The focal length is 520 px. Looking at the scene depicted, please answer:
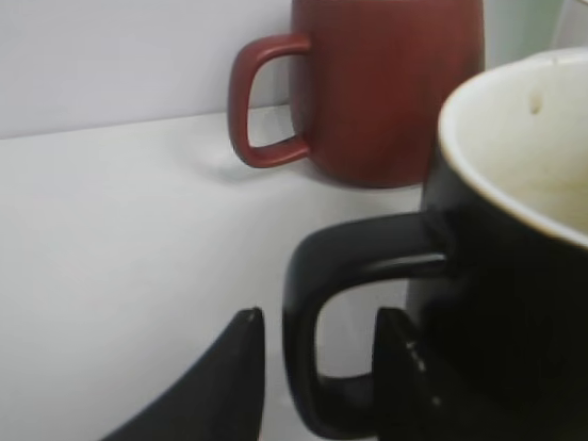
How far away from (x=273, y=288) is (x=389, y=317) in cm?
7.9

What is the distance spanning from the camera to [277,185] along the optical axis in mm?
241

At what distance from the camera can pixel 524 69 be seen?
112mm

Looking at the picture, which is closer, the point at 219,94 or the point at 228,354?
the point at 228,354

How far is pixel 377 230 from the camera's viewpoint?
0.094 metres

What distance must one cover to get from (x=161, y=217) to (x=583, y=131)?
165mm

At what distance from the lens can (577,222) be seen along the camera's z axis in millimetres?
131

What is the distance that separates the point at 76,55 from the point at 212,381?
25.8cm

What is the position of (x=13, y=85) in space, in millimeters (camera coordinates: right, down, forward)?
(-155, -75, 295)

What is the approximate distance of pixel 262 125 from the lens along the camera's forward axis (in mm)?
297

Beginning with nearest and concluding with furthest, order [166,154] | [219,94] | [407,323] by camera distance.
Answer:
[407,323]
[166,154]
[219,94]

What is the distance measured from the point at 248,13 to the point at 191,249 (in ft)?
0.496

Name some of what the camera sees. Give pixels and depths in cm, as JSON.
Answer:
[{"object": "dark red mug", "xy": [386, 77], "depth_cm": 20.0}]

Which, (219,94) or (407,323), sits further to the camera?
(219,94)

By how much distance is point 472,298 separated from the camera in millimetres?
85

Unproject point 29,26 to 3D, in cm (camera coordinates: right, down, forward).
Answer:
(-13.9, -10.2, 27.8)

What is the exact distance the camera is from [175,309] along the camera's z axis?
181 millimetres

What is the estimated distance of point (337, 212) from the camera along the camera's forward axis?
22.0 cm
